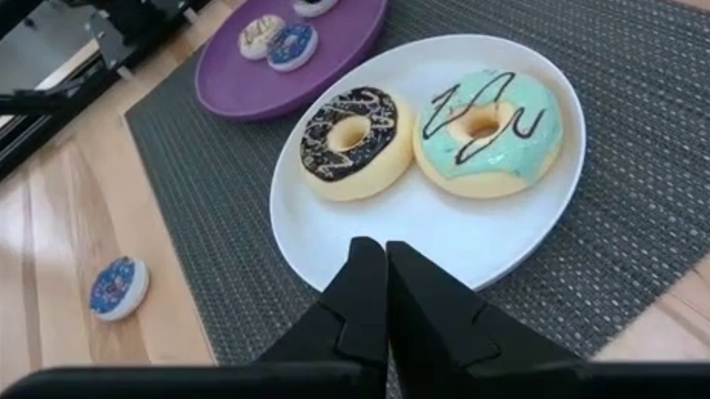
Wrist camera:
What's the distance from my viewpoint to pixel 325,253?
30.6 centimetres
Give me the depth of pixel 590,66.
30.5 centimetres
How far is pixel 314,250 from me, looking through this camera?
30.8 centimetres
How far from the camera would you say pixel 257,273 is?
33.6 centimetres
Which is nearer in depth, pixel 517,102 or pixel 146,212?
pixel 517,102
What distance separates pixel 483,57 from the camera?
32.5 centimetres
